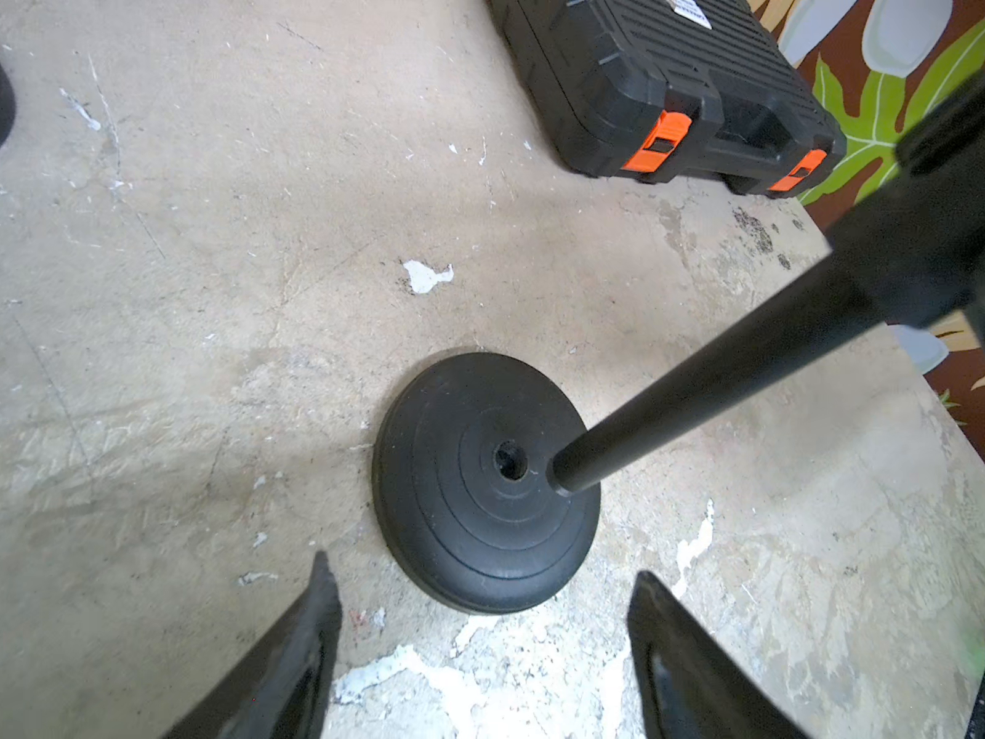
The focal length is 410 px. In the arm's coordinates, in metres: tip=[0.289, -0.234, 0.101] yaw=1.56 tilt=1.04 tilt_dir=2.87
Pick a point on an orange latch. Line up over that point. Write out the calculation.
Orange latch: pixel (670, 132)
Where the gripper would land: (402, 606)
Gap right in the image ≈ 0.162 m
Gap up in the image ≈ 0.301 m
Image right, in the arm's axes = (cos(yaw), sin(yaw)) = (cos(1.56), sin(1.56)) = (0.011, 1.000)
Image up, in the arm's axes = (-sin(yaw), cos(yaw)) = (-1.000, 0.011)
Move = gap right × image right + gap up × image up = 0.162 × (0.011, 1.000) + 0.301 × (-1.000, 0.011) = (-0.299, 0.165) m
New position = tip + move = (0.289, -0.234) + (-0.299, 0.165) = (-0.010, -0.069) m
Length of the move = √((-0.299)² + 0.165²) = 0.342 m
Already lined up (within 0.02 m)? 0.342 ≥ 0.02, so no
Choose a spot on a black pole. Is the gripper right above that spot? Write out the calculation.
Black pole: pixel (817, 314)
Where the gripper would land: (402, 606)
Gap right in the image ≈ 0.046 m
Gap up in the image ≈ 0.046 m
Image right, in the arm's axes = (cos(yaw), sin(yaw)) = (cos(1.56), sin(1.56)) = (0.011, 1.000)
Image up, in the arm's axes = (-sin(yaw), cos(yaw)) = (-1.000, 0.011)
Move = gap right × image right + gap up × image up = 0.046 × (0.011, 1.000) + 0.046 × (-1.000, 0.011) = (-0.045, 0.047) m
New position = tip + move = (0.289, -0.234) + (-0.045, 0.047) = (0.244, -0.187) m
Length of the move = √((-0.045)² + 0.047²) = 0.065 m
Lined up (within 0.02 m)? 0.065 ≥ 0.02, so no
